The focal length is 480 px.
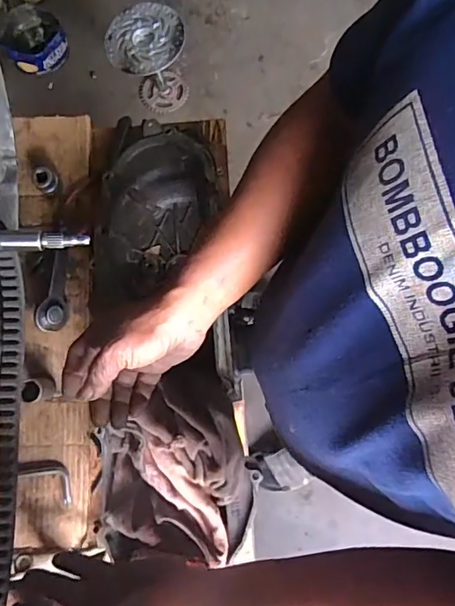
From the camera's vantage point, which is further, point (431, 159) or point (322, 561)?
point (322, 561)

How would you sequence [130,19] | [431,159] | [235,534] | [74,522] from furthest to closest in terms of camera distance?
1. [130,19]
2. [74,522]
3. [235,534]
4. [431,159]

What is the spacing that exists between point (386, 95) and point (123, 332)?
0.263 meters

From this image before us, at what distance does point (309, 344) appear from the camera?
337 mm

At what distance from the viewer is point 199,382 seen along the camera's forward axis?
0.490 metres

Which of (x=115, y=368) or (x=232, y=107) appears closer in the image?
(x=115, y=368)

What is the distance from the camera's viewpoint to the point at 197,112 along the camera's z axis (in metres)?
1.453

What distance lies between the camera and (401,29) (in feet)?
0.824

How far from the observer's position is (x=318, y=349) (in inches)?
13.00

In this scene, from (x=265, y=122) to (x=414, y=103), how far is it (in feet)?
4.290

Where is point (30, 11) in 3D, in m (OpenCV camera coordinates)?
(-0.624, -0.920, 1.436)

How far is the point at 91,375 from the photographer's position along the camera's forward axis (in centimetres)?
41.9

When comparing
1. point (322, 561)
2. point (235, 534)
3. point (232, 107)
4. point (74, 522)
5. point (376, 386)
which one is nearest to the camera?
point (376, 386)

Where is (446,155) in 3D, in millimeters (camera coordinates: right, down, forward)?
(97, -67, 222)

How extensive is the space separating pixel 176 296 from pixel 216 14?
4.784 ft

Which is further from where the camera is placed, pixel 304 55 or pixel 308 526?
pixel 304 55

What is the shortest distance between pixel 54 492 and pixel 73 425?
8.3 cm

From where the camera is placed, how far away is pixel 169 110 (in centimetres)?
144.9

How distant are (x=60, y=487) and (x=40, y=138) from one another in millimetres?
464

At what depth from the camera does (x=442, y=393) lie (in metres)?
0.242

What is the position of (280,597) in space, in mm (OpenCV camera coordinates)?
(35, 204, 350)

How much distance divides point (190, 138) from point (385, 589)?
0.463 meters

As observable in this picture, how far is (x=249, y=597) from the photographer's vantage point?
0.348 metres
